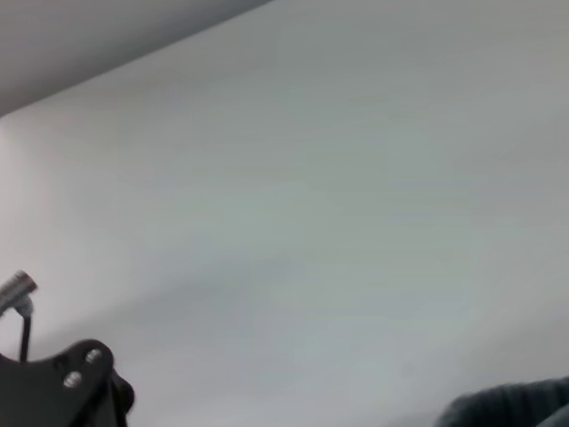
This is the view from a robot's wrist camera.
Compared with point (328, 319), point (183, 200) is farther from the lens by 9.5 centimetres.
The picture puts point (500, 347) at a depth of 36.1 centimetres.
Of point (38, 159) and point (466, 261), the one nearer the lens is point (466, 261).
